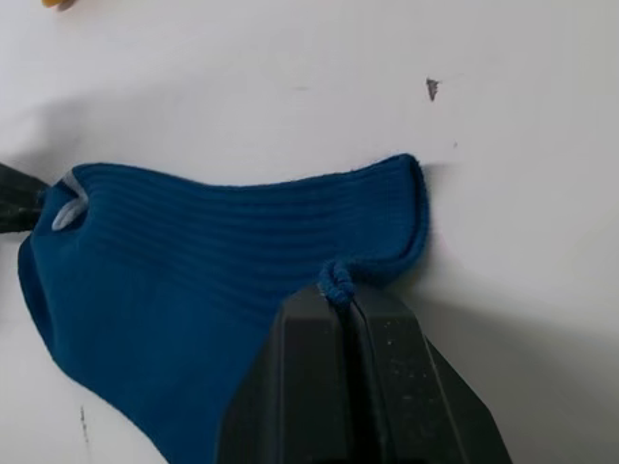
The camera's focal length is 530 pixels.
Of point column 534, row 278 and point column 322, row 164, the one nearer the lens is point column 534, row 278.
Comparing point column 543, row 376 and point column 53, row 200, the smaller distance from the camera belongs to point column 543, row 376.
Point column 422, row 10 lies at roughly 5.7 inches from the camera.
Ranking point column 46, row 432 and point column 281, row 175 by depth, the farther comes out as point column 46, row 432.
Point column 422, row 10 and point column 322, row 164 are 2.0 inches apart.
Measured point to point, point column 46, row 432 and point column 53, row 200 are 3.8 inches apart.
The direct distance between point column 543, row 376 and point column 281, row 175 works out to 3.4 inches.
